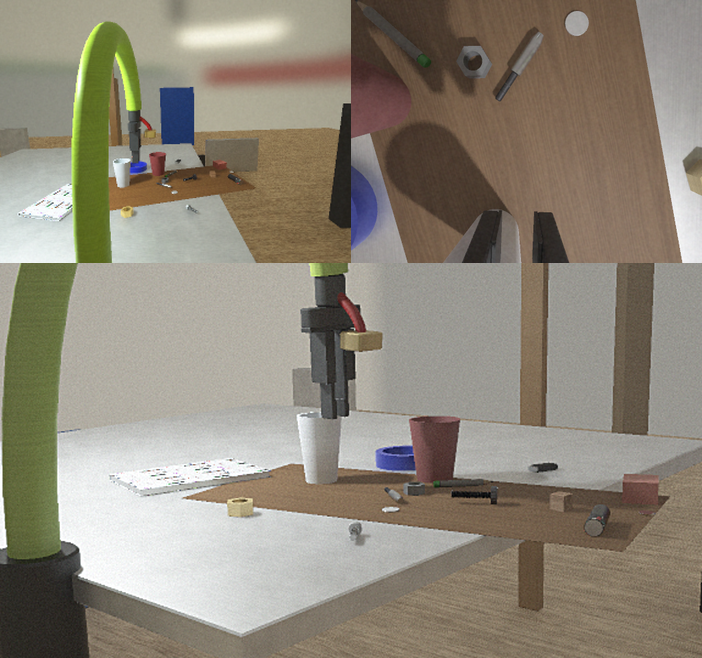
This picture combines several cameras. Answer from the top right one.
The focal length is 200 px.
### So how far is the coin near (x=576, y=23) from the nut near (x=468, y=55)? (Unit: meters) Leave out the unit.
0.104

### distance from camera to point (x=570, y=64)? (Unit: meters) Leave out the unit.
0.193

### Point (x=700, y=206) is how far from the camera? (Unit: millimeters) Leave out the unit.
202

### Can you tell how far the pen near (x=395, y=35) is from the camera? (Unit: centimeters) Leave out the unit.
18.4

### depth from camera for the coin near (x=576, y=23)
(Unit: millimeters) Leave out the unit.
187

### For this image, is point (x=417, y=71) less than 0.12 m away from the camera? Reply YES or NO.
NO

